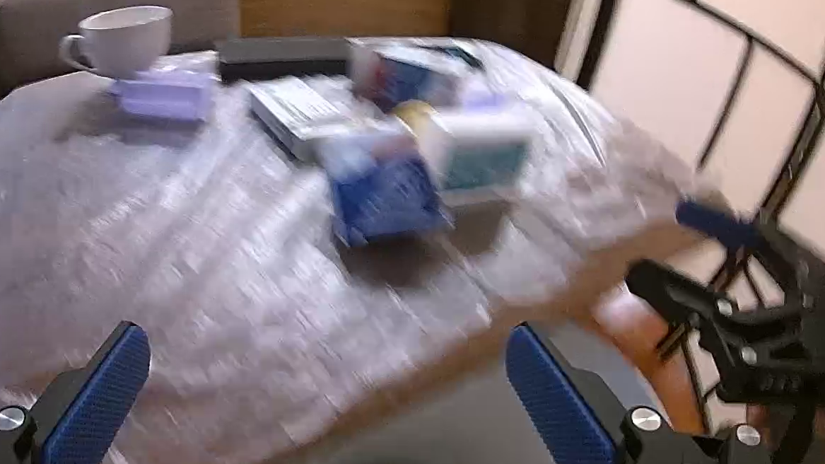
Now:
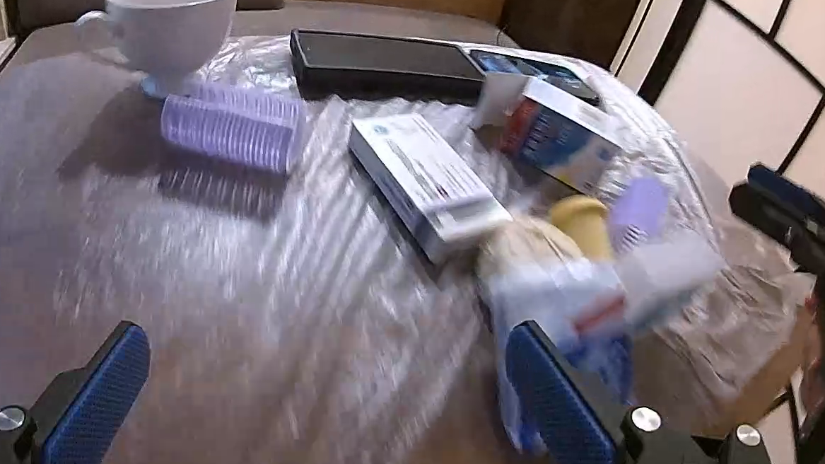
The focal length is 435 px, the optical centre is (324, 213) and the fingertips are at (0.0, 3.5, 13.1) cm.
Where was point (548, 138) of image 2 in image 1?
[401, 82]
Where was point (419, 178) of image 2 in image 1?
[290, 112]
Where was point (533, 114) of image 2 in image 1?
[389, 68]
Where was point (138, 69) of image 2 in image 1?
[104, 75]
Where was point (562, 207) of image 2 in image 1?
[395, 116]
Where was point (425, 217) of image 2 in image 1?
[290, 129]
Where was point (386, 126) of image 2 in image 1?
[273, 87]
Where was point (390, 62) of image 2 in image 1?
[287, 53]
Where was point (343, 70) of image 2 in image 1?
[251, 63]
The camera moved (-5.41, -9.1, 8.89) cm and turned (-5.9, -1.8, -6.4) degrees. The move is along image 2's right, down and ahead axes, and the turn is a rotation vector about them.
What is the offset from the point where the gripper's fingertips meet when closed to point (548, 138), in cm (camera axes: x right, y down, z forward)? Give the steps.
Match in image 1: (401, 82)
Lens distortion: too large to triangulate
Depth by eye ≈ 26.0 cm
Right of the camera ≈ 15.0 cm
Down from the camera ≈ -4.9 cm
Offset = (right, down, depth) - fingertips = (15.0, -4.9, 26.0) - (0.0, 3.5, 13.1) = (15.0, -8.4, 12.9) cm
Between the fingers? no
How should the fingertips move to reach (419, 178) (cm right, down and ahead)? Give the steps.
Match in image 1: (290, 112)
Lens distortion: small
Corrected for the turn = (290, 112) rotated by (5.9, 1.8, 6.4) degrees = (317, 61)
Disparity in y = 61 - 178 = -117 px
Pixels from centre = 61 - 213 = -152 px
Depth = (focal length * move down - pixels from centre * move ahead) / disparity = (435 * (-9.1) - (-152) * 8.89) / (-117) = (-3958.5 - (-1351.28)) / (-117) = -2607.22 / (-117) = 22.3 cm
Right of the camera = (x - centre x) * depth / focal length = (419 - 324) * 22.3 / 435 = 4.9 cm
Down from the camera = (y - centre y) * depth / focal length = (178 - 213) * 22.3 / 435 = -1.8 cm
Offset = (right, down, depth) - fingertips = (4.9, -1.8, 22.3) - (0.0, 3.5, 13.1) = (4.9, -5.3, 9.2) cm
Between the fingers? no
